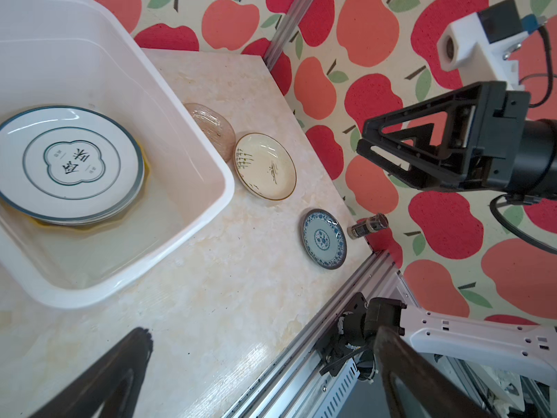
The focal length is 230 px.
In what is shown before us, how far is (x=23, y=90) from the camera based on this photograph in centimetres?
29.9

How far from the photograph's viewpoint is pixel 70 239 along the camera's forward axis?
0.329 m

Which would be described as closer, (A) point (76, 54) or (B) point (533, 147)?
(B) point (533, 147)

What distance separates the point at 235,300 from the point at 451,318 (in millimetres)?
369

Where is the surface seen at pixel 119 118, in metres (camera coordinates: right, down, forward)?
(-0.286, -0.153, 0.396)

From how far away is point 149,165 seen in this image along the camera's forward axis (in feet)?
1.349

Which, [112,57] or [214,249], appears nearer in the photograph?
[112,57]

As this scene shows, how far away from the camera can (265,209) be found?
0.562 metres

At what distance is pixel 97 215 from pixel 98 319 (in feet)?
0.458

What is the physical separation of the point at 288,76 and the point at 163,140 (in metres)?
0.604

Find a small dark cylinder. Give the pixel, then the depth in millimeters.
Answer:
[367,225], 652 millimeters

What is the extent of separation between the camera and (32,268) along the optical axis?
0.578 ft

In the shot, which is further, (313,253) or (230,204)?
(313,253)

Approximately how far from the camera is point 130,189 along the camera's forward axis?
35.7 centimetres

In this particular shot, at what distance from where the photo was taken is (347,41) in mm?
658

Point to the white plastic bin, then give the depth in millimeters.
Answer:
(218,202), 295 millimeters

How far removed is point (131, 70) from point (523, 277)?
885 millimetres

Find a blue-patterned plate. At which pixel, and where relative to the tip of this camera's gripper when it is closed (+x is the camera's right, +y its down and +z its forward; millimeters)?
(324, 239), offset (127, 25, 540)

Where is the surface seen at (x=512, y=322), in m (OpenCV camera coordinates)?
(0.574, 0.260, 0.625)

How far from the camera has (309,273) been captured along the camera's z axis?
569 millimetres
